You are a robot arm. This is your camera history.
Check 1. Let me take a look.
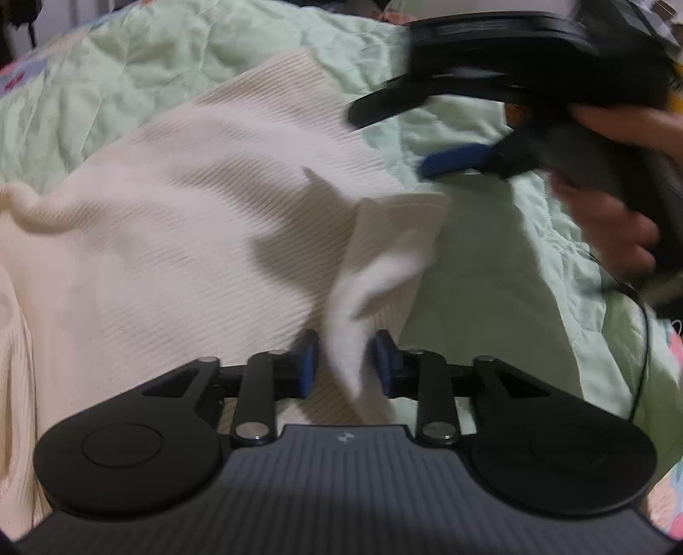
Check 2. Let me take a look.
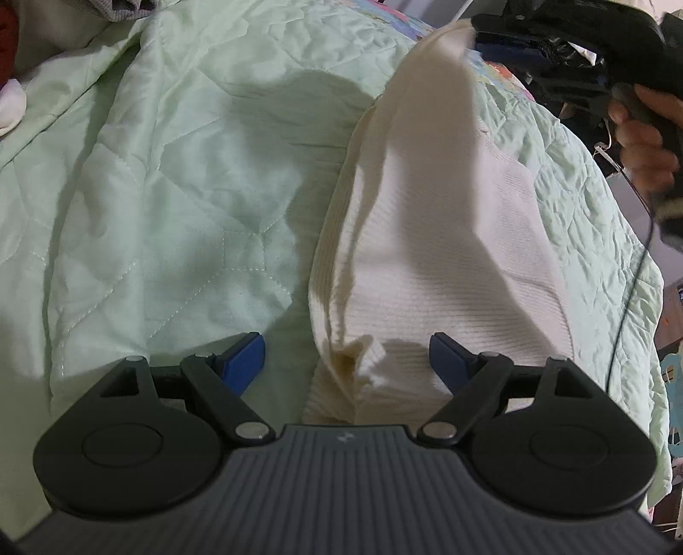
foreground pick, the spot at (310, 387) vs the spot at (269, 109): spot at (310, 387)
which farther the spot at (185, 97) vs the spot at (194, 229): spot at (185, 97)
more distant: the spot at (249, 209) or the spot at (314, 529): spot at (249, 209)
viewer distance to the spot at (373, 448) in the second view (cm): 5.6
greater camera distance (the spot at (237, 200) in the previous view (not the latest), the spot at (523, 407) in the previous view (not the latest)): spot at (237, 200) in the previous view (not the latest)
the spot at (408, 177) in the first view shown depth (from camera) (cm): 27.1
